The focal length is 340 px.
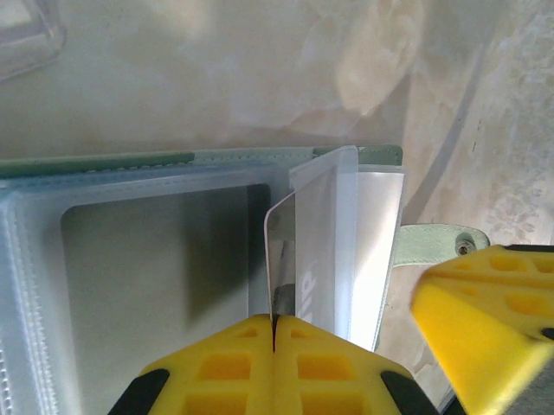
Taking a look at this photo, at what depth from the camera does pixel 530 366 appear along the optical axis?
8.3 cm

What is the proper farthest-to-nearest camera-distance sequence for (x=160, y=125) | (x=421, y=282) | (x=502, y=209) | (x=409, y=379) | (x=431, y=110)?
1. (x=502, y=209)
2. (x=431, y=110)
3. (x=421, y=282)
4. (x=160, y=125)
5. (x=409, y=379)

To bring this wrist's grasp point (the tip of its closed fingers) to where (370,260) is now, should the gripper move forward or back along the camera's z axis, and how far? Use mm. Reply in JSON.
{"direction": "forward", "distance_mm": 45}

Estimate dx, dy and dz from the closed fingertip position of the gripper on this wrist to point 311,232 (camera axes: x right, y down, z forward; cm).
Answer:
(1.2, -2.8, 1.2)

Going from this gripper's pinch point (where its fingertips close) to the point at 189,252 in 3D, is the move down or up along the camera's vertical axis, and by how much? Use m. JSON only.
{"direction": "up", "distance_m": 0.023}

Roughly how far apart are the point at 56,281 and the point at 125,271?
0.015 metres

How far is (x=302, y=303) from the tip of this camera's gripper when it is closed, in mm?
16

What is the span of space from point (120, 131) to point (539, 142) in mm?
379

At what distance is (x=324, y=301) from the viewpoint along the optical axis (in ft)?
0.397

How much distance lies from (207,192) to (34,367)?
5.7 cm

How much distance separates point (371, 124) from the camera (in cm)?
13.9

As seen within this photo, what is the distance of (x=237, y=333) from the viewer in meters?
0.080

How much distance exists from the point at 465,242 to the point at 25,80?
0.182m

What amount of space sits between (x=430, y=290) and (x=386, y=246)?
0.100 ft

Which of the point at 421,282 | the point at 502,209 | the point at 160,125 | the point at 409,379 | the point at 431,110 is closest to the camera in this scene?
the point at 409,379

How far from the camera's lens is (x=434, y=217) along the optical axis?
19.8 centimetres

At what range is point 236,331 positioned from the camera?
80mm

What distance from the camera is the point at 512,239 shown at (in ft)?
1.077

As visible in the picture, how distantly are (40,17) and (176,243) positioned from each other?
5.7cm

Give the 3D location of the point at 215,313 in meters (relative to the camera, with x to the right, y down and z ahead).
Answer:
(-0.017, 0.032, 0.107)

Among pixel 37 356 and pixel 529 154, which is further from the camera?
pixel 529 154

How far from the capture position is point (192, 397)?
0.191 ft

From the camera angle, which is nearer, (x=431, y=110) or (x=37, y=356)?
(x=37, y=356)

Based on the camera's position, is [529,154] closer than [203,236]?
No

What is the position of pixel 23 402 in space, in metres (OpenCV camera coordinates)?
(-0.056, 0.043, 0.076)

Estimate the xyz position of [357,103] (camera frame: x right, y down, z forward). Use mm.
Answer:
(33, -41, 131)

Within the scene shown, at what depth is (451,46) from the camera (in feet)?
0.556
